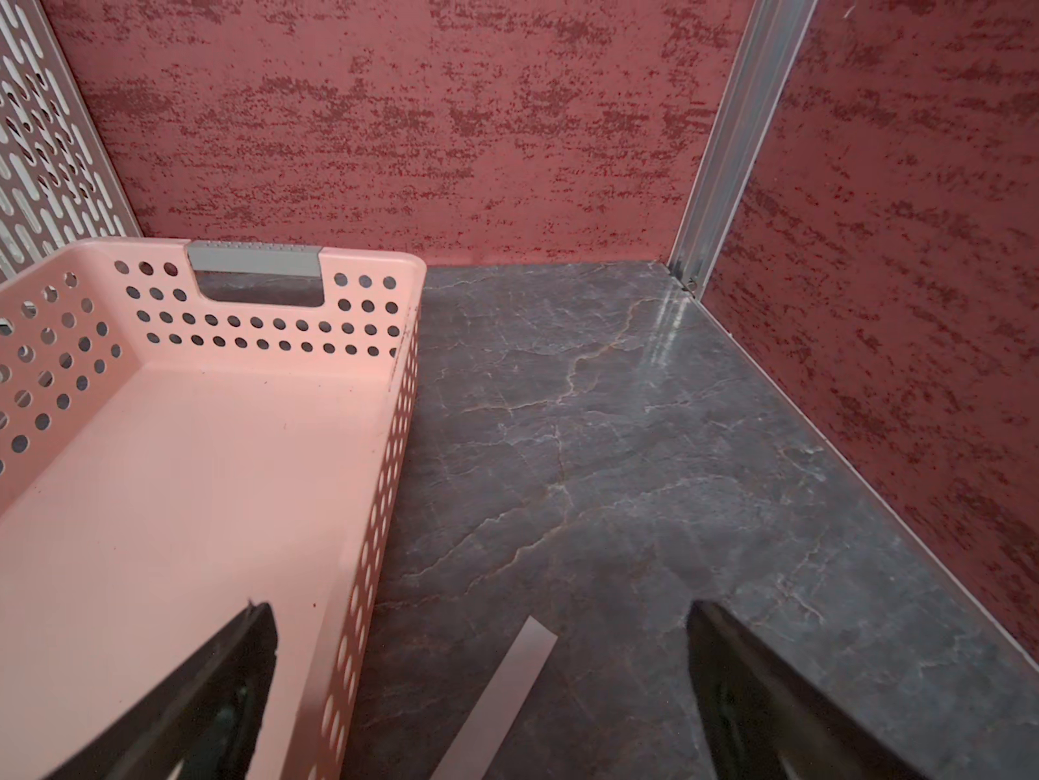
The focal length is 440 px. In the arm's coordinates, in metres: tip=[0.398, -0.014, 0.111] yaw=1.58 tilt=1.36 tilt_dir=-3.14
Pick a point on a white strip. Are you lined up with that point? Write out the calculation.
White strip: pixel (506, 688)
Spot straight below the gripper: (484, 768)
Gap right in the picture ≈ 0.009 m
Gap up in the picture ≈ 0.024 m
Picture right, in the arm's axes = (cos(yaw), sin(yaw)) = (cos(1.58), sin(1.58)) = (-0.009, 1.000)
Picture up, in the arm's axes = (-sin(yaw), cos(yaw)) = (-1.000, -0.009)
Move = gap right × picture right + gap up × picture up = 0.009 × (-0.009, 1.000) + 0.024 × (-1.000, -0.009) = (-0.024, 0.009) m
Target = tip + move = (0.398, -0.014) + (-0.024, 0.009) = (0.374, -0.005) m
Length of the move = √((-0.024)² + 0.009²) = 0.026 m
Lined up (within 0.02 m)? 0.026 ≥ 0.02, so no
